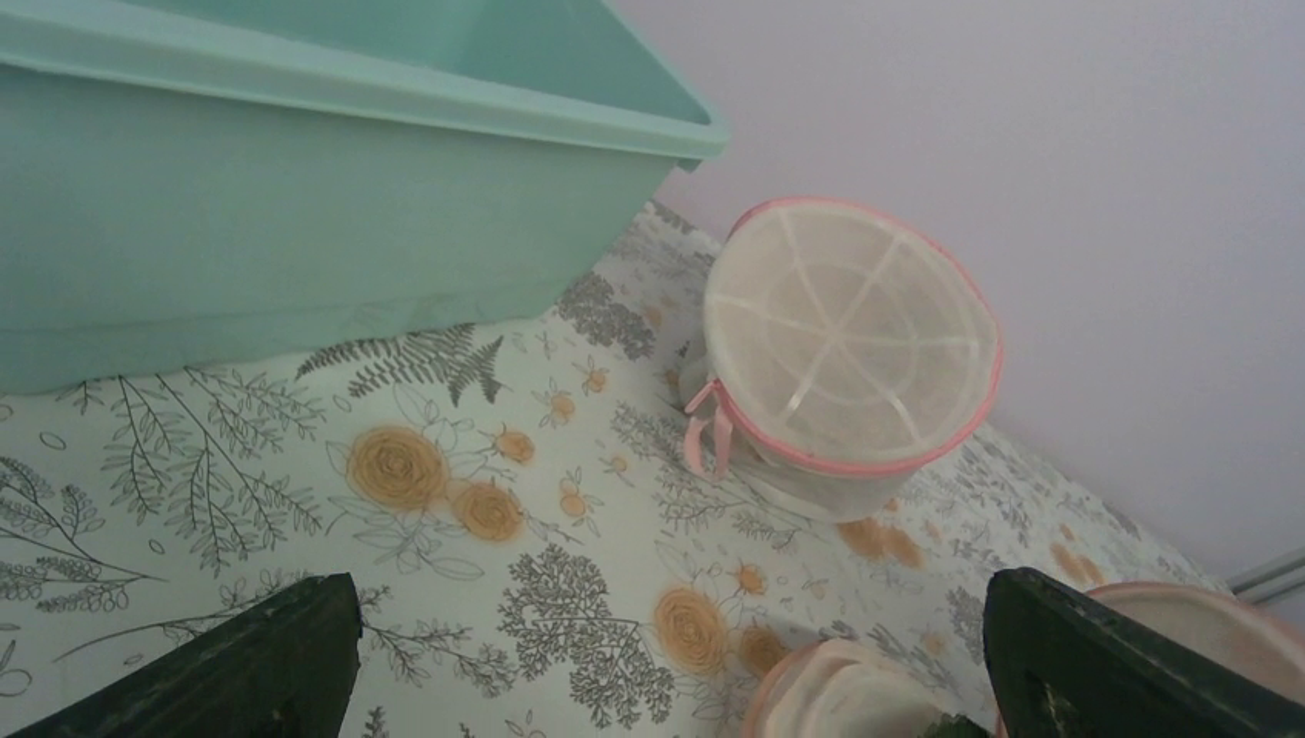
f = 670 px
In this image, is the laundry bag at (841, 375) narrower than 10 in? yes
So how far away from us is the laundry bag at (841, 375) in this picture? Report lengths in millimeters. 333
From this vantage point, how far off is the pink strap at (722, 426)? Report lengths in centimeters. 33.3
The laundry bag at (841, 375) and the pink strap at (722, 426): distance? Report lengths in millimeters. 64
